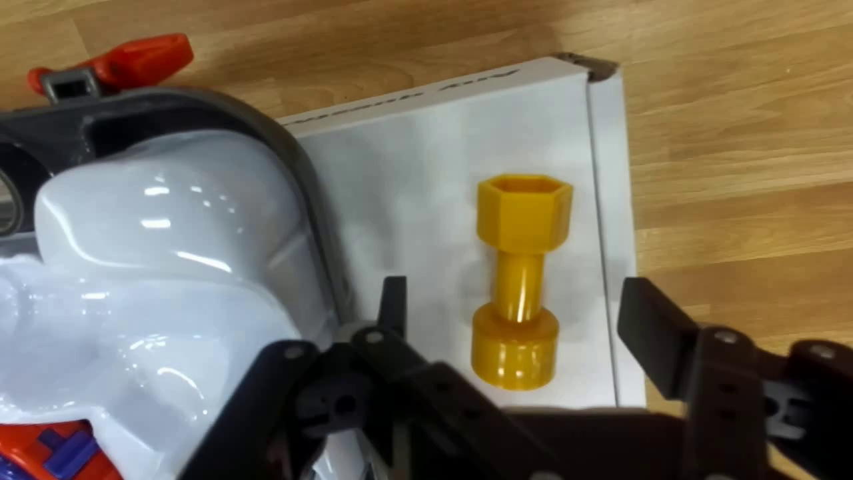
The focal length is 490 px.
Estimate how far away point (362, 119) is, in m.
0.17
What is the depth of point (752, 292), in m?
0.30
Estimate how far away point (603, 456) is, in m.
0.09
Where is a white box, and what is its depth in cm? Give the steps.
Position in the image: (427, 159)
Edges: (344, 253), (633, 227)
Span in pixels = sqrt((633 - 344)**2 + (253 - 227)**2) = 290 px
Real span ~ 10.2 cm
Depth = focal length * real span / span in pixels = 490 * 10.2 / 290 = 17.2 cm
